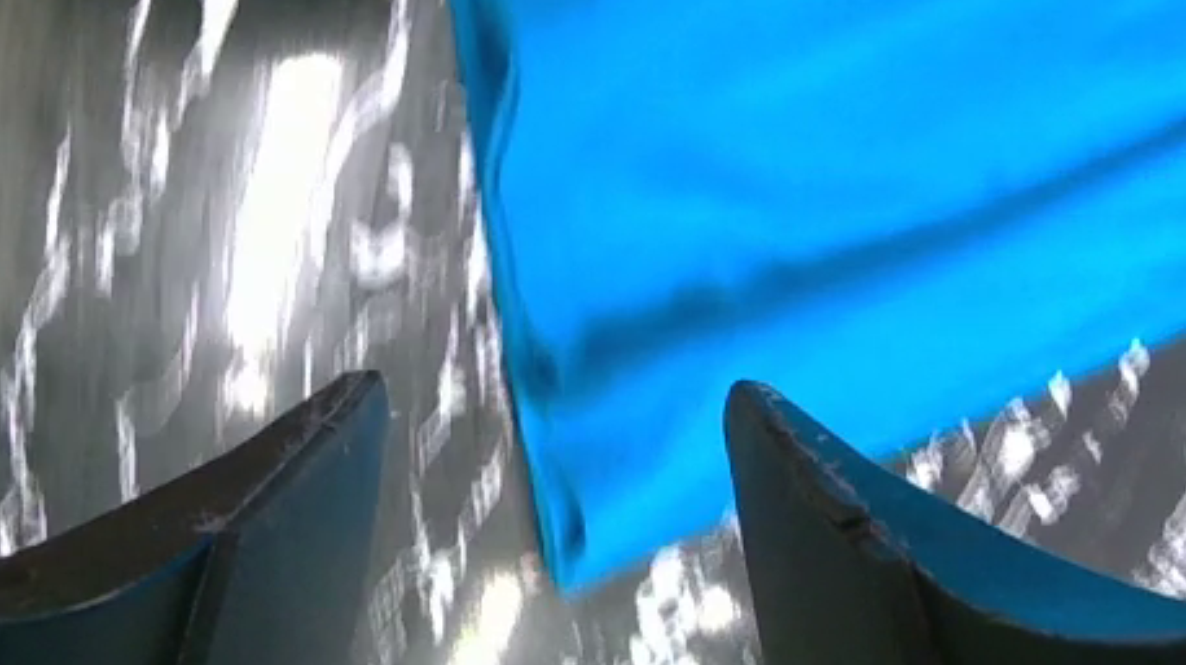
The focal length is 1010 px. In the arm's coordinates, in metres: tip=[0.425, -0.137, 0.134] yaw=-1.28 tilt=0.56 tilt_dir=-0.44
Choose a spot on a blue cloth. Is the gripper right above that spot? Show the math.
Blue cloth: pixel (894, 125)
Where the gripper would land: (367, 140)
Error right in the picture: about 0.155 m
Error up in the picture: about -0.011 m
Picture right, in the arm's axes = (cos(yaw), sin(yaw)) = (cos(-1.28), sin(-1.28)) = (0.287, -0.958)
Picture up, in the arm's axes = (-sin(yaw), cos(yaw)) = (0.958, 0.287)
Move = error right * picture right + error up * picture up = 0.155 * (0.287, -0.958) + (-0.011) * (0.958, 0.287) = (0.034, -0.152) m
New position = tip + move = (0.425, -0.137) + (0.034, -0.152) = (0.459, -0.289) m
Length of the move = sqrt(0.034^2 + (-0.152)^2) = 0.156 m
Lined up (within 0.02 m)? 0.156 >= 0.02, so no
